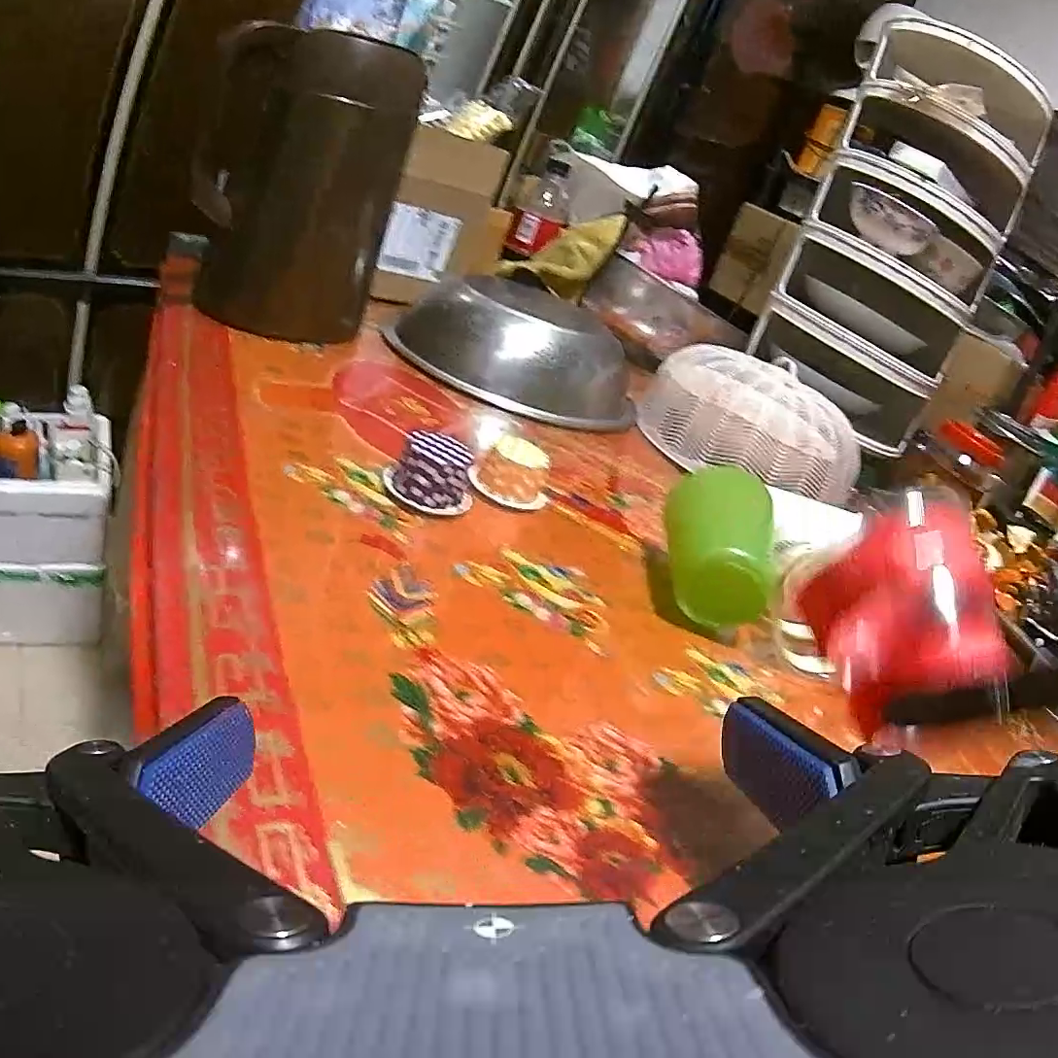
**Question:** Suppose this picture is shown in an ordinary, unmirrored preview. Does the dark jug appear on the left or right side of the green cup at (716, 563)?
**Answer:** Left.

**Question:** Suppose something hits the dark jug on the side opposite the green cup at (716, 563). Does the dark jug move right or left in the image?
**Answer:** Right.

